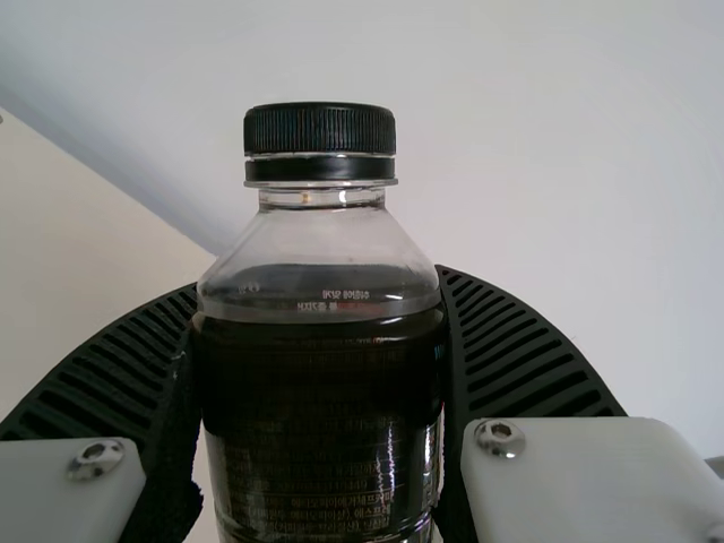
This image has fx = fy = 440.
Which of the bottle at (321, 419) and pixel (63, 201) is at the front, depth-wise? The bottle at (321, 419).
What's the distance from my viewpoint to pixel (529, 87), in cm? 58.5 centimetres.
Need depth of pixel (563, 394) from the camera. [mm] 80 millimetres.
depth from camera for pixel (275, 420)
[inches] 3.5 inches.
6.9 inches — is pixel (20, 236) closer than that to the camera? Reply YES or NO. NO.
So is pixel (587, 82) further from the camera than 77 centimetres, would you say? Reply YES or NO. NO.
